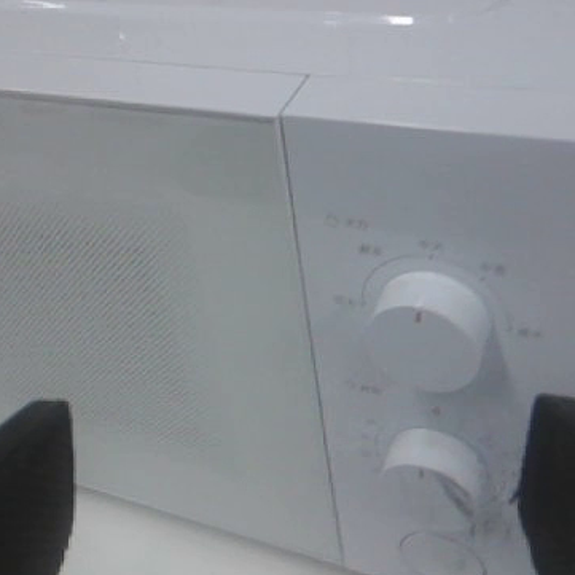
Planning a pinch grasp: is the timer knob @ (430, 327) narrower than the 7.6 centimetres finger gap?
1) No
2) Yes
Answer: 2)
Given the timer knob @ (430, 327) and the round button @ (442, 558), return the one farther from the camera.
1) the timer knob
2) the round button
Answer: 2)
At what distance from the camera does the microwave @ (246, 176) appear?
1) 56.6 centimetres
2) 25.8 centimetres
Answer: 2)
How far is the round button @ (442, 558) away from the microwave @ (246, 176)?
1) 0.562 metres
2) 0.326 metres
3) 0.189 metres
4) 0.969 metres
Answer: 3)
